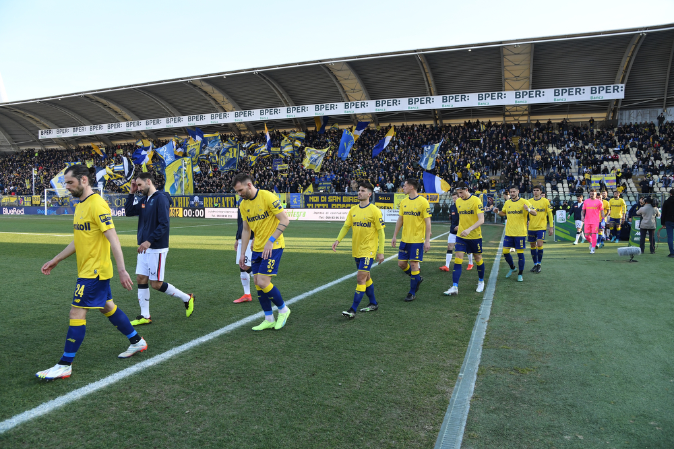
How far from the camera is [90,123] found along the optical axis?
50.3 meters

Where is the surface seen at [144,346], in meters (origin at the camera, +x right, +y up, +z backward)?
(-2.01, -1.27, -4.44)

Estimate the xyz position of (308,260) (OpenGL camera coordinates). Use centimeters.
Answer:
(-77, -97, -1146)

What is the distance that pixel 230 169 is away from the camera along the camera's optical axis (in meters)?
36.3

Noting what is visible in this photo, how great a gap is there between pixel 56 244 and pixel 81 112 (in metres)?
41.8

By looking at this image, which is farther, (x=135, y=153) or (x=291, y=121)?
(x=291, y=121)

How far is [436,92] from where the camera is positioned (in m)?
37.0

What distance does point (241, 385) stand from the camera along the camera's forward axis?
3676 millimetres

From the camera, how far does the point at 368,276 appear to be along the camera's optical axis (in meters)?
6.11

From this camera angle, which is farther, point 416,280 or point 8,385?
point 416,280

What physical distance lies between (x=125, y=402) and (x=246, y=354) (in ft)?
4.24

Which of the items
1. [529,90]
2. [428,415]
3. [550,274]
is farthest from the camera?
[529,90]

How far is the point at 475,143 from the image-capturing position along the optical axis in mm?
36656

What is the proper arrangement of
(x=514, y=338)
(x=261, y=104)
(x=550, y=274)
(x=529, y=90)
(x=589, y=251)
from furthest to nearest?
(x=261, y=104) > (x=529, y=90) > (x=589, y=251) > (x=550, y=274) > (x=514, y=338)

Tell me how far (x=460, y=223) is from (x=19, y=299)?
7451 mm

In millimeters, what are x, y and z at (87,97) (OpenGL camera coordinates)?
(-25883, 13169, -44062)

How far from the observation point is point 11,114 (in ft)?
168

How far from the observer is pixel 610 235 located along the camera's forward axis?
17266 millimetres

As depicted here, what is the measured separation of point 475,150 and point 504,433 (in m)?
34.1

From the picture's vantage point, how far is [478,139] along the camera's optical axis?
3662 cm

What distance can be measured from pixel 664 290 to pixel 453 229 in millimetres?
4554

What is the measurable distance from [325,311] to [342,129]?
3959 centimetres

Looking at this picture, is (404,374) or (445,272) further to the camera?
(445,272)
